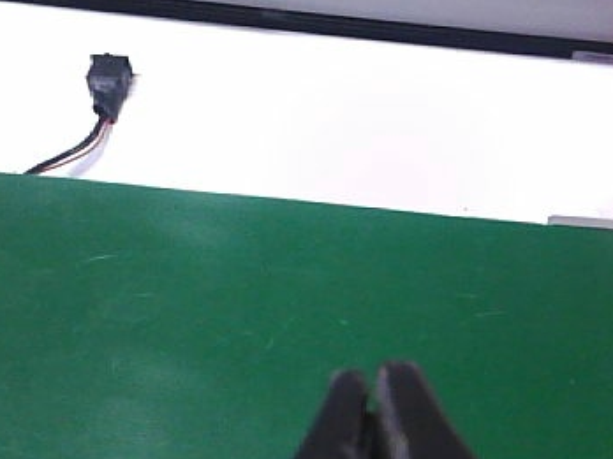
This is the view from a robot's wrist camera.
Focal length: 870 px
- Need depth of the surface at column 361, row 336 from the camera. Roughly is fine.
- 12 inches.
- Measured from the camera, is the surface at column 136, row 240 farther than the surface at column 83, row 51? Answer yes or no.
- No.
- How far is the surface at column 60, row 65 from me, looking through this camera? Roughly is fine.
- 19 inches.
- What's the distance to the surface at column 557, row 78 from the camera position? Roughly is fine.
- 19 inches.
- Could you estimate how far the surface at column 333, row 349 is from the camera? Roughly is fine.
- 12 inches.
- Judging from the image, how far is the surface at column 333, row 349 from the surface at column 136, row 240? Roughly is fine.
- 3 inches.
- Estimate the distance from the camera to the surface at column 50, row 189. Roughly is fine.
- 14 inches.
